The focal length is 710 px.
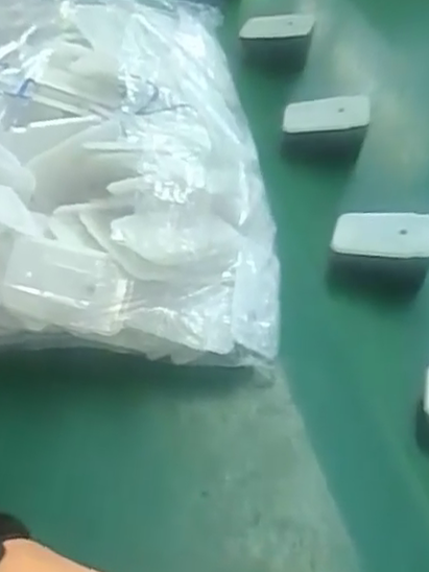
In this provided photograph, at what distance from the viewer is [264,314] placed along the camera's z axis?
1.409 feet

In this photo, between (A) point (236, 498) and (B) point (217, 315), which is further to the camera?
(B) point (217, 315)

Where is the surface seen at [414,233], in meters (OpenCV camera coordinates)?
(0.132, -0.035, 0.479)

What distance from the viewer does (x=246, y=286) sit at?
1.405 ft

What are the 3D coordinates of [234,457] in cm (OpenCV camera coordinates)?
(1.0, 9.4, 38.8)

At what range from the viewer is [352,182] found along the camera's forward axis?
0.56m

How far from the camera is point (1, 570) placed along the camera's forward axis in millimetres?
277

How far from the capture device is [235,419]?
0.41 m

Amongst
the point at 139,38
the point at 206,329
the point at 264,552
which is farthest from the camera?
the point at 139,38

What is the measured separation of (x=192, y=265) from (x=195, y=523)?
0.14 meters

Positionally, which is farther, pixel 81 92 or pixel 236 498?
pixel 81 92

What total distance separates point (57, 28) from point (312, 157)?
0.23m

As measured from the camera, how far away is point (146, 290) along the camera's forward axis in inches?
15.60

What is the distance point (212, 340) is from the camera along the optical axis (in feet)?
1.34

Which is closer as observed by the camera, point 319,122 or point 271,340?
point 271,340

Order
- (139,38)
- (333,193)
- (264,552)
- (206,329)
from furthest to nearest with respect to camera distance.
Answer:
(333,193)
(139,38)
(206,329)
(264,552)

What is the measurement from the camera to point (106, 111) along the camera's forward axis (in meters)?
0.44

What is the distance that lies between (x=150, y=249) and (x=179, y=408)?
0.09 metres

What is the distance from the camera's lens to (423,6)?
1.16 metres

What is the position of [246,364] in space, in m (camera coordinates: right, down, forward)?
(0.018, 0.046, 0.416)

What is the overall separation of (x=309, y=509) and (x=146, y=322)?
0.434ft

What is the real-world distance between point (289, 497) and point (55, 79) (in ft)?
0.93

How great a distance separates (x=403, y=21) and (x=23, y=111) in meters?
1.02
